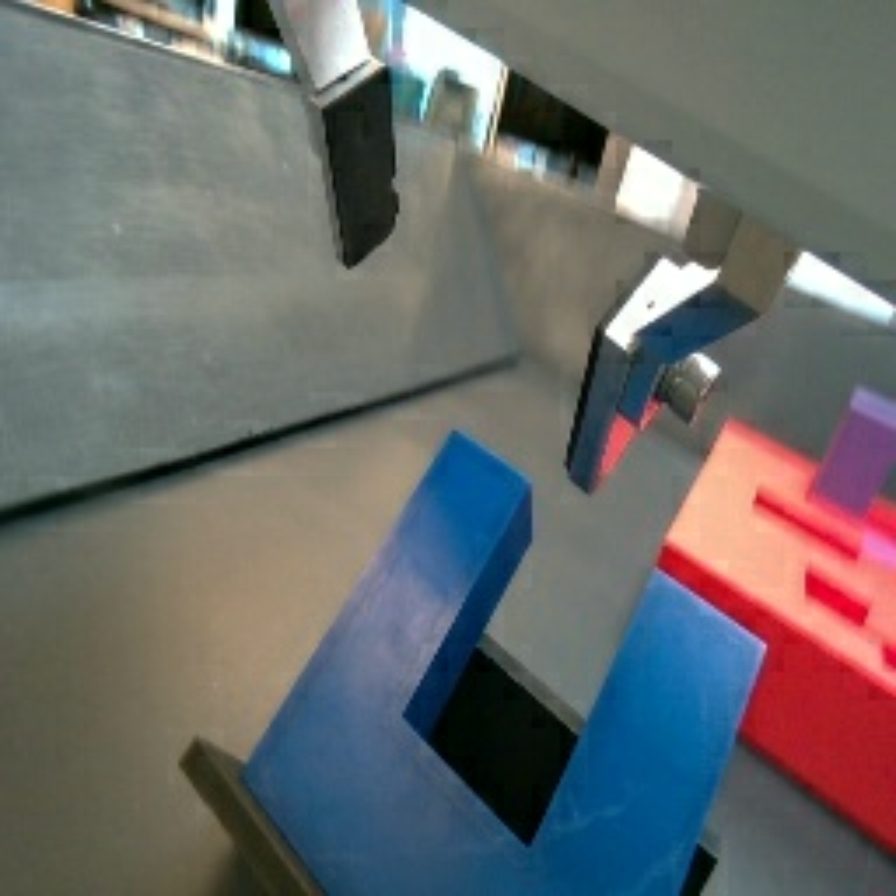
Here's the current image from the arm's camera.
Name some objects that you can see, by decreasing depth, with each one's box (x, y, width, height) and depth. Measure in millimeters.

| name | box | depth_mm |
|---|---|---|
| purple block | [812, 388, 84, 126] | 350 |
| red box with slots | [662, 424, 234, 426] | 286 |
| blue U-shaped block | [245, 434, 518, 462] | 141 |

